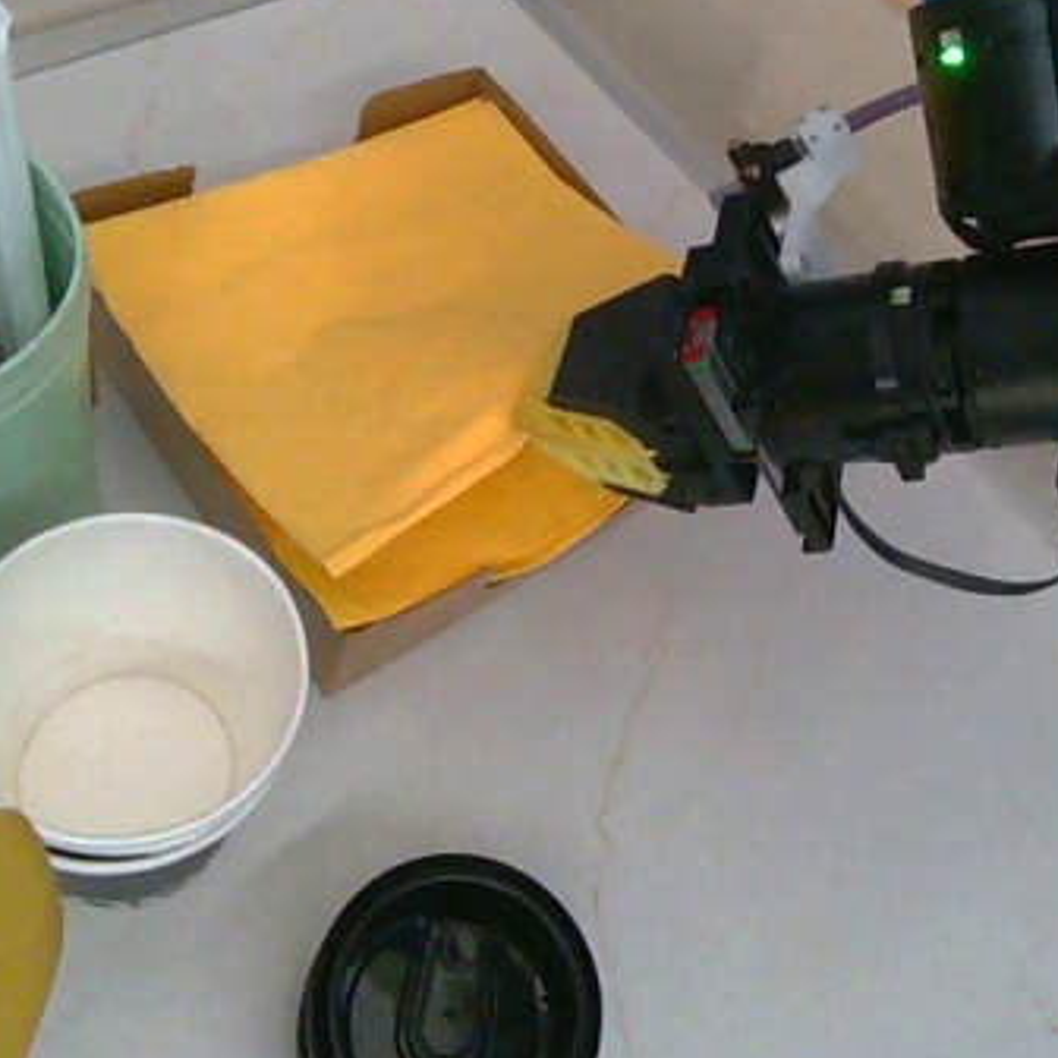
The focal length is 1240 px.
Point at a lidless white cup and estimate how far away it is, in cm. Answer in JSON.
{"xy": [121, 665], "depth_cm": 38.1}
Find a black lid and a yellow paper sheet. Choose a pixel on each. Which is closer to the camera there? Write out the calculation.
Black lid: at (448, 1012), depth ≈ 38.1 cm
Yellow paper sheet: at (344, 316), depth ≈ 49.6 cm
Depths: 38.1 < 49.6
Closer: black lid
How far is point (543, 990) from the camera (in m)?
0.392
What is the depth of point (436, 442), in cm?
48.1
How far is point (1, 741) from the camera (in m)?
0.346
